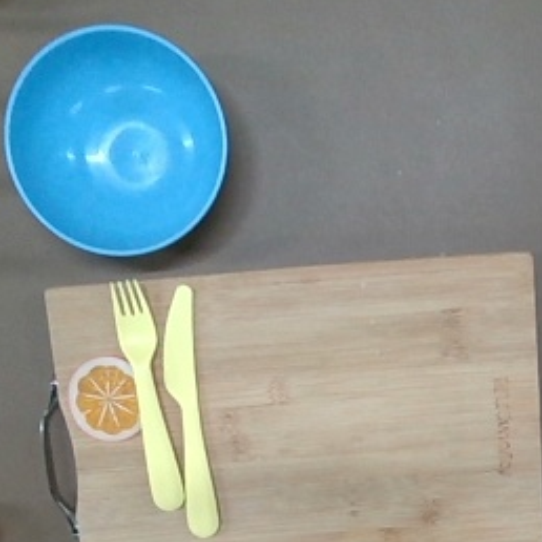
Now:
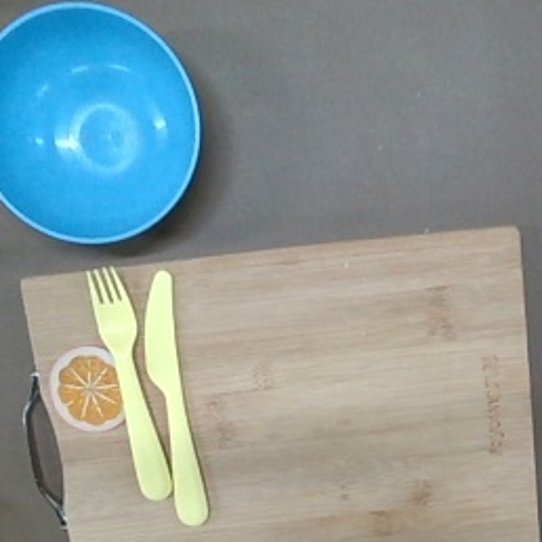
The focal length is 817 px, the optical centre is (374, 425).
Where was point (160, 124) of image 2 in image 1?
[188, 143]
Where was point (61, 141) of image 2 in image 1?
[92, 157]
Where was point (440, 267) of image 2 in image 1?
[454, 290]
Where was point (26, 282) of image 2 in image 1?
[50, 292]
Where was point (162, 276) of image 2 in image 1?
[183, 290]
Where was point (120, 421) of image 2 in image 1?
[136, 431]
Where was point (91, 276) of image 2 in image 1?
[114, 288]
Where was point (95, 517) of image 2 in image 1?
[107, 526]
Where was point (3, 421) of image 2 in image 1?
[20, 428]
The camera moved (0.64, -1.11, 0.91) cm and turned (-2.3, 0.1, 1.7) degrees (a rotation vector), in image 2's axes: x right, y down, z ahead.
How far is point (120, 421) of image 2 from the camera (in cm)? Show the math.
Match in image 1: (136, 431)
Lens distortion: small
Without the rotation = (136, 431) rotated by (2.3, -0.1, -1.7) degrees = (134, 405)
Shift in y = 405 − 421 = -16 px
Pixels from centre = 405 − 425 = -20 px
Depth = (focal length × move down − pixels from centre × move ahead) ÷ shift = (817 × (-1.11) − (-20) × 0.91) ÷ (-16) = (-906.87 − (-18.2)) ÷ (-16) = -888.67 ÷ (-16) = 55.5 cm
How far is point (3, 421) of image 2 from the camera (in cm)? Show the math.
Match in image 1: (20, 428)
Lens distortion: small
Without the rotation = (20, 428) rotated by (2.3, -0.1, -1.7) degrees = (18, 406)
Shift in x = 18 − 3 = 15 px
Pixels from centre = 18 − 374 = -356 px
Depth = (focal length × move right − pixels from centre × move ahead) ÷ shift = (817 × 0.64 − (-356) × 0.91) ÷ 15 = (522.88 − (-323.96)) ÷ 15 = 846.84 ÷ 15 = 56.5 cm
